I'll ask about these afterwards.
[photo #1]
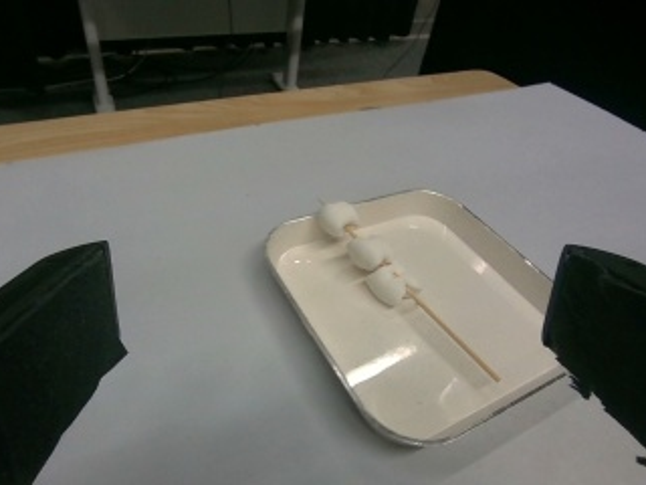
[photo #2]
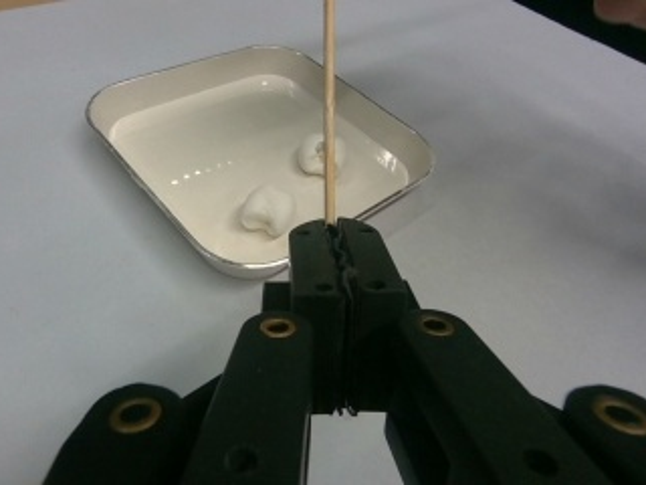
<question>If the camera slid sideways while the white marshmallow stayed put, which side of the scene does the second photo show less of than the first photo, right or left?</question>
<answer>Left</answer>
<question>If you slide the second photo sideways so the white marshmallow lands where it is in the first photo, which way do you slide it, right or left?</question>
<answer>Right</answer>
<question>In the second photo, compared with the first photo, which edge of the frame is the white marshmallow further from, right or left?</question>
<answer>Right</answer>
